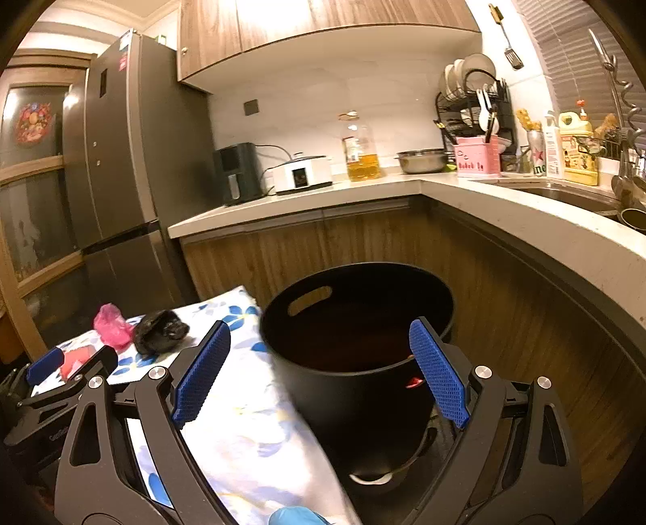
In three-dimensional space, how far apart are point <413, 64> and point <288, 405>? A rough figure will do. 1603 mm
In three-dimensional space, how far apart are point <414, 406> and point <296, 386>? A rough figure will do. 125 mm
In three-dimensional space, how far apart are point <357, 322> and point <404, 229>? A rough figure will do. 517 mm
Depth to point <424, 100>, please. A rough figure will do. 1089 mm
